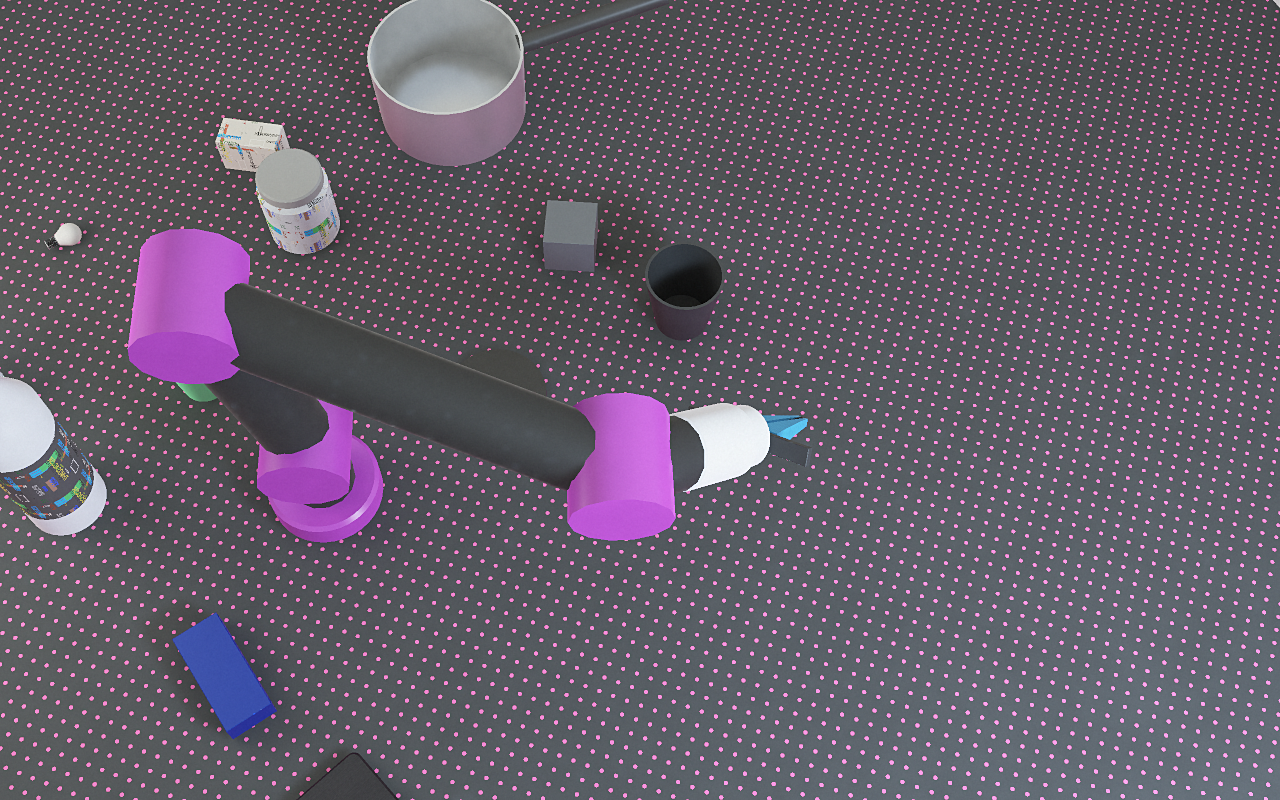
Operator: What's nearer the camera in this picture, pixel (x=312, y=500) or the pot located at (x=464, y=73)?
Robot: Pixel (x=312, y=500), I think.
Operator: Estimate the distance from the camera to the block located at (x=570, y=235). No need to be exact.
Robot: Around 1.5 meters.
Operator: Is the cup located at (x=683, y=286) nearer than 3.4 meters to the camera or not?
Robot: yes
Operator: How far is the box located at (x=248, y=143) to the block located at (x=570, y=235)? No need to be exact.
Robot: I get 0.4 meters.
Operator: depth from camera for the box located at (x=248, y=143)
No need to be exact.
Robot: About 1.6 meters from the camera.
Operator: Give me the direct distance from the cup located at (x=683, y=286) to the pot located at (x=464, y=73). No need to be exact.
Robot: approx 0.4 meters
